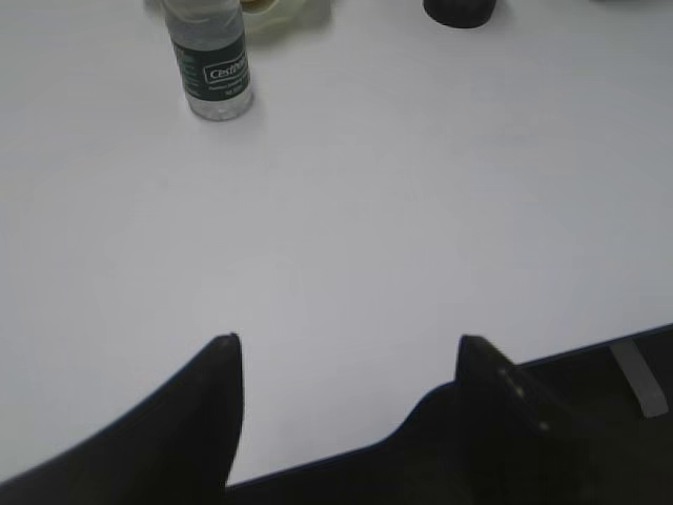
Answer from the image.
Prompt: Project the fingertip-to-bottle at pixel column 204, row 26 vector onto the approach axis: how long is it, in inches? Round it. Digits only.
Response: 12

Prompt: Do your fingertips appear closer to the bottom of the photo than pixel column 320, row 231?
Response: yes

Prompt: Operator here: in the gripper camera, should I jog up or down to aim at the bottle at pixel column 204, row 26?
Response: up

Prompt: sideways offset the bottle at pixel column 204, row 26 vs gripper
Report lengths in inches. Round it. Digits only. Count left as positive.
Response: 4

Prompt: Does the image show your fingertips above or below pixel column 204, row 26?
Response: below

